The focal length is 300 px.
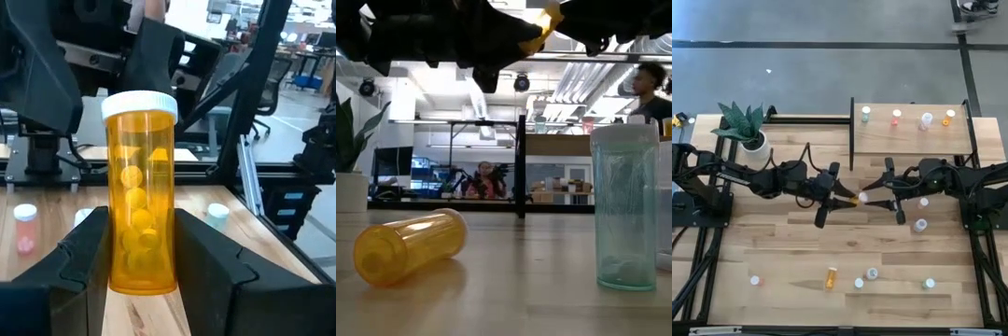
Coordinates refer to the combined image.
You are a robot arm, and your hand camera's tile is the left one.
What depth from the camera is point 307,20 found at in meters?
4.401

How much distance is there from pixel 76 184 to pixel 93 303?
0.463 m

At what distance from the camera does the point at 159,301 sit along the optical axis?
13.46 inches

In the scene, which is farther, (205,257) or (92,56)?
(92,56)

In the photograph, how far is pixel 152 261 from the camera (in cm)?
9.1

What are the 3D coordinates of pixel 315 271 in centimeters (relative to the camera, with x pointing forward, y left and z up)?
(45.1, -19.9, -14.3)

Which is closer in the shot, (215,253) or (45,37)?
(215,253)

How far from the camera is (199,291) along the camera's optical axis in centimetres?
8.0

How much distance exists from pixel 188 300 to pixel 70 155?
49.3cm

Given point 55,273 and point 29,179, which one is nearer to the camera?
point 55,273

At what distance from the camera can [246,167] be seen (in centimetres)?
59.0

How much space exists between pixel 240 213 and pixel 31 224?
359 millimetres

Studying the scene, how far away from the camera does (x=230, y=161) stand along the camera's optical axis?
62.2cm

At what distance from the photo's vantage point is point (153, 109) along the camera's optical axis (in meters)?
0.096

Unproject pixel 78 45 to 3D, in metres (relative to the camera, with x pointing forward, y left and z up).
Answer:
(0.159, 0.049, 0.067)

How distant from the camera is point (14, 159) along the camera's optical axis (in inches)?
20.37

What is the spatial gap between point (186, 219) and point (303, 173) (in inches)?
27.47

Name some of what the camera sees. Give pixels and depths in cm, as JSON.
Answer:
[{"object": "orange medicine bottle", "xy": [142, 195], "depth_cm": 9.4}]
